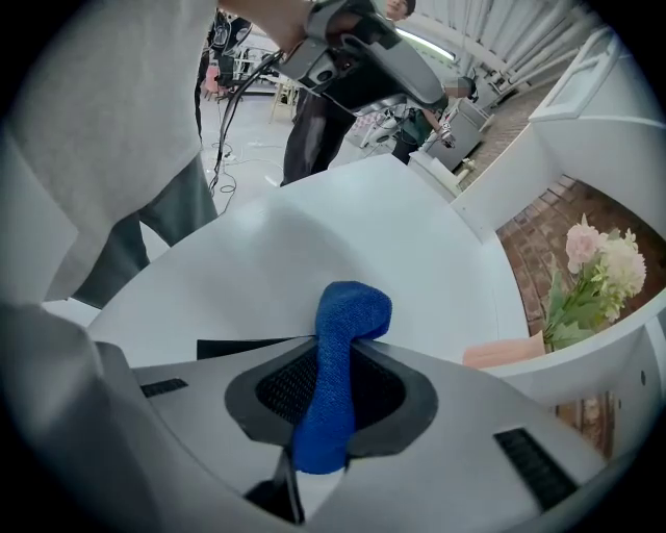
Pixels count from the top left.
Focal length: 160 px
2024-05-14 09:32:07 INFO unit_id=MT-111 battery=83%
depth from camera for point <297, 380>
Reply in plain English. From where the picture was taken, point <297, 380> is about 74 millimetres away.
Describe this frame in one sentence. A wrist or hand-held gripper camera looks over a white tabletop with a blue fabric item at the gripper, artificial-looking flowers in a pinkish holder to the right, and people standing in a white workspace behind.
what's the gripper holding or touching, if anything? A blue fabric item
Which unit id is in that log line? The unit id is MT-111.
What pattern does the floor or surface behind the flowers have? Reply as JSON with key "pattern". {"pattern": "brick"}
